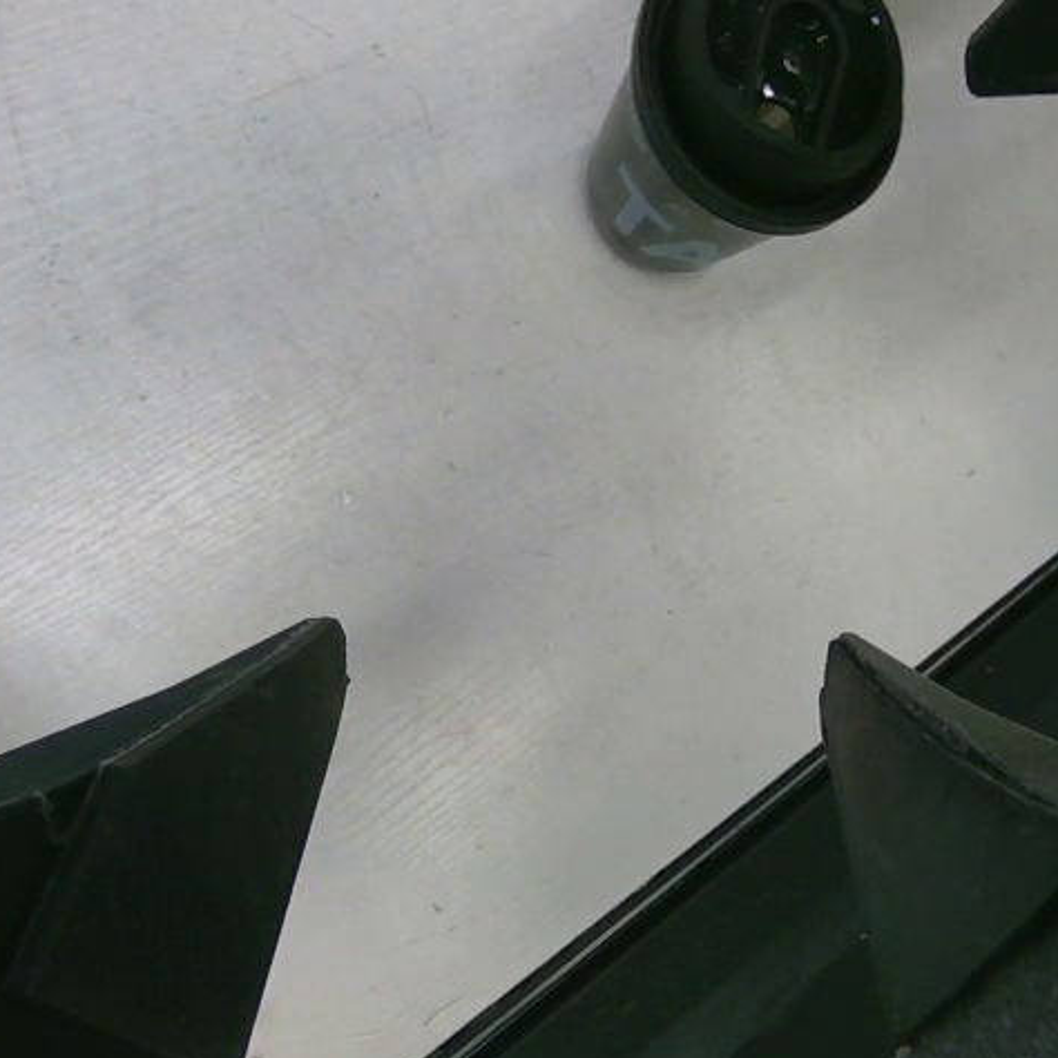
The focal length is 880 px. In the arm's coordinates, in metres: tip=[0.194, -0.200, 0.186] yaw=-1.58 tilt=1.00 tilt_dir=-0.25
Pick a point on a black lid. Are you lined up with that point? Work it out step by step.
Black lid: at (780, 94)
Where the gripper would land if it went straight down: (435, 624)
Offset right in the image: about 0.077 m
Offset up in the image: about 0.150 m
Image right, in the arm's axes = (cos(yaw), sin(yaw)) = (cos(-1.58), sin(-1.58)) = (-0.009, -1.000)
Image up, in the arm's axes = (-sin(yaw), cos(yaw)) = (1.000, -0.009)
Move = offset right * image right + offset up * image up = 0.077 * (-0.009, -1.000) + 0.150 * (1.000, -0.009) = (0.149, -0.078) m
New position = tip + move = (0.194, -0.200) + (0.149, -0.078) = (0.343, -0.278) m
Distance to move = sqrt(0.149^2 + (-0.078)^2) = 0.168 m
Lined up (within 0.02 m)? 0.168 >= 0.02, so no
